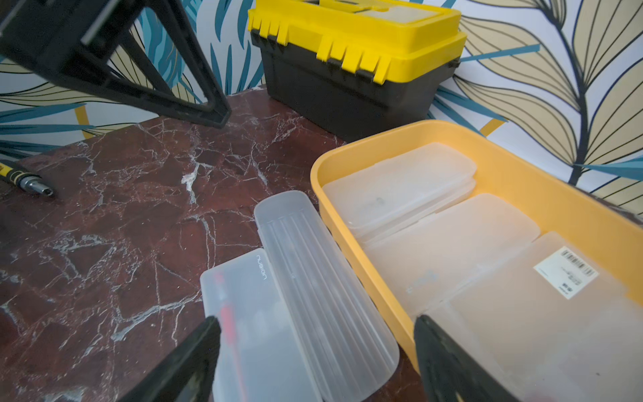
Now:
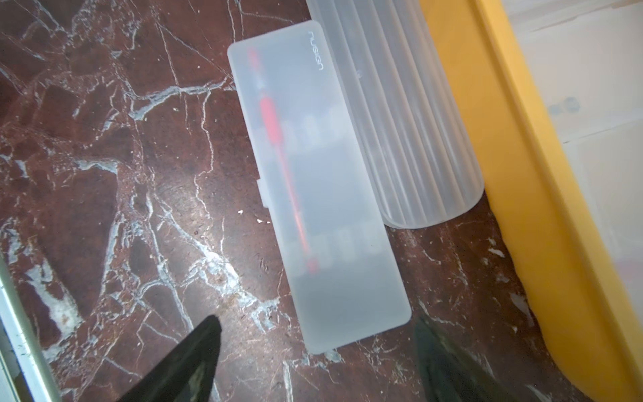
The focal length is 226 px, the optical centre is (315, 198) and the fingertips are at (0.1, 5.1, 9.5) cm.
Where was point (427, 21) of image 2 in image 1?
[331, 234]
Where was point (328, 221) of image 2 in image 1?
out of view
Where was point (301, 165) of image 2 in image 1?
[251, 358]
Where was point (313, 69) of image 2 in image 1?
[260, 279]
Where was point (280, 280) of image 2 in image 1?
out of view
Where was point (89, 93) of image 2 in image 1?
[82, 324]
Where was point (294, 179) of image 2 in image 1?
[245, 372]
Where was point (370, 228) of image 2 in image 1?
out of view
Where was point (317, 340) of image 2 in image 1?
out of view
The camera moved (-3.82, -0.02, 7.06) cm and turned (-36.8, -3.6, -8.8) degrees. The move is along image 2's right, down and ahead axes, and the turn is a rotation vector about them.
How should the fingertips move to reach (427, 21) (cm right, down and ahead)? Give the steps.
Same point in image 1: (331, 234)
Lens distortion: small
With the camera's turn undone = (331, 234) rotated by (36.8, 3.6, 8.8) degrees = (354, 83)
Shift in x = 354 - 427 = -73 px
Pixels from centre = 354 - 315 = 39 px
Depth = (focal length · move right - pixels from centre · move ahead) / shift = (226 · (-3.82) - 39 · 7.06) / (-73) = (-863.32 - 275.34) / (-73) = -1138.66 / (-73) = 15.6 cm
Right of the camera ≈ 7.8 cm
Down from the camera ≈ -11.4 cm
Offset = (right, down, depth) - fingertips = (7.8, -11.4, 15.6) - (0.1, 5.1, 9.5) = (7.7, -16.5, 6.1) cm
If I closed now, would that point be between the fingertips? no
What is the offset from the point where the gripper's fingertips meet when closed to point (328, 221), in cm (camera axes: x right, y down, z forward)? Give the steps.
Same point in image 1: out of view, so can't triangulate
Depth by eye ≈ 14.9 cm
Right of the camera = (x - centre x) · depth / focal length = (328 - 315) · 14.9 / 226 = 0.9 cm
Down from the camera = (y - centre y) · depth / focal length = (221 - 198) · 14.9 / 226 = 1.5 cm
Offset = (right, down, depth) - fingertips = (0.9, 1.5, 14.9) - (0.1, 5.1, 9.5) = (0.8, -3.6, 5.4) cm
If I closed now, would that point be between the fingertips? no
